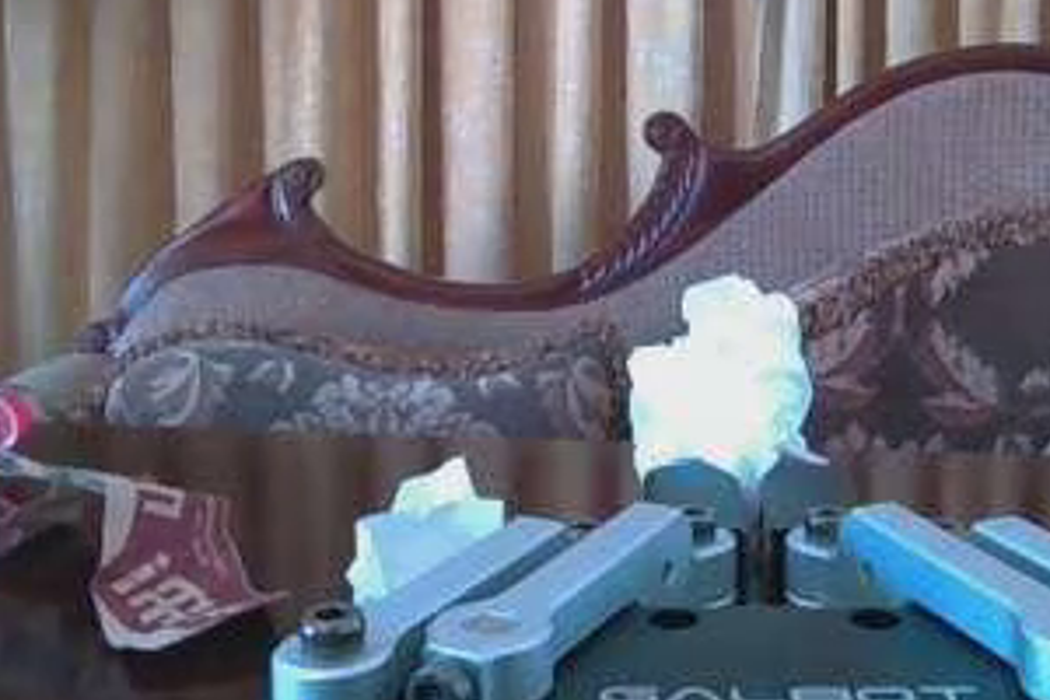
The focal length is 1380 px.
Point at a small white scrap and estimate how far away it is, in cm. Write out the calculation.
Location: (435, 516)
Opposite edges: (347, 567), (473, 491)
Apparent size = sqrt((473 - 347)^2 + (567 - 491)^2) = 147 px
Actual size ≈ 6.6 cm
Depth = focal length * actual size / apparent size = 1380 * 6.6 / 147 = 62.0 cm
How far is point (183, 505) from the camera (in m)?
0.639
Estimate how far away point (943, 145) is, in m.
1.994
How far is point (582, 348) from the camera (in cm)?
188.9
